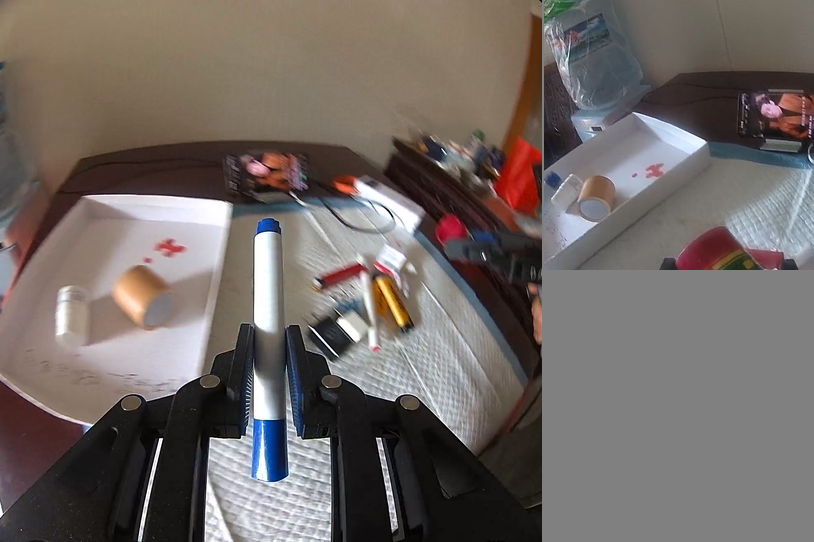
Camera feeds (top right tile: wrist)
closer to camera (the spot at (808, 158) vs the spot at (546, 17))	the spot at (808, 158)
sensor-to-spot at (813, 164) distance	33.1 centimetres
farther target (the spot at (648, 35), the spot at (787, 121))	the spot at (648, 35)
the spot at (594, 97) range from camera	88.8 centimetres
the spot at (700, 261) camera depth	9.5 centimetres
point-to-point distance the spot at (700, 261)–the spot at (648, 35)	92.6 centimetres
